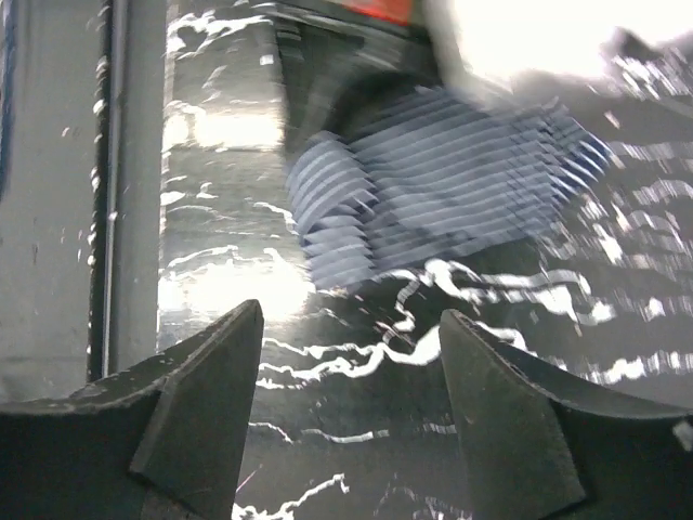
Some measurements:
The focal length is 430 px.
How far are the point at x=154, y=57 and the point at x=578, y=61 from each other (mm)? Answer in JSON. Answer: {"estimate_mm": 265}
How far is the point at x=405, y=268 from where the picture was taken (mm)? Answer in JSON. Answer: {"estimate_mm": 269}
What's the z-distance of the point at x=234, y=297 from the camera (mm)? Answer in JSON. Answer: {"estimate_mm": 269}
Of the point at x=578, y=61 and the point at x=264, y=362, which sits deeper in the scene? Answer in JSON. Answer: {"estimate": "point at x=264, y=362"}
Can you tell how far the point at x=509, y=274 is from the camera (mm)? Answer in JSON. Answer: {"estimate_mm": 268}
